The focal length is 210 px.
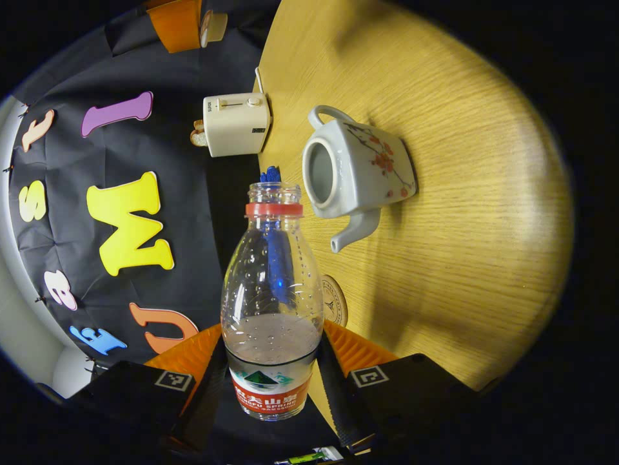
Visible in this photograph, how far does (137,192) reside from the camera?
1.506 ft

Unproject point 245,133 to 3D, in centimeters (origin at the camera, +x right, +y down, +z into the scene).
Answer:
(-13.9, -26.5, 41.3)

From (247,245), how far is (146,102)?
761 millimetres

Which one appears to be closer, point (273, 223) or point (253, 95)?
point (273, 223)

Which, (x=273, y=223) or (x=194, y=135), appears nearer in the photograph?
(x=273, y=223)

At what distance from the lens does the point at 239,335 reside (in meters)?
0.087

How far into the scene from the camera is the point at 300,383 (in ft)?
0.316

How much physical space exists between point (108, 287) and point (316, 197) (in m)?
0.838

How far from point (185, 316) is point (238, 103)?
2.467 ft

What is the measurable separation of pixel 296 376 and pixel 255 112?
495mm

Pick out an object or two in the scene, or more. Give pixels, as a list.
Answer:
- water bottle (270, 303)
- open teapot (355, 169)

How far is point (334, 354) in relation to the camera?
94 mm

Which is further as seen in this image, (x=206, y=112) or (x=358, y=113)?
(x=206, y=112)

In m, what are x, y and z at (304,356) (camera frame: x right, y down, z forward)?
(0.001, 0.076, 0.094)

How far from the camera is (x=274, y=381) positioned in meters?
0.087

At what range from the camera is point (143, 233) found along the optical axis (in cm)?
48.8

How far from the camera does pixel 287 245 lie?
0.098 meters

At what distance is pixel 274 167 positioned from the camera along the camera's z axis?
1.468ft
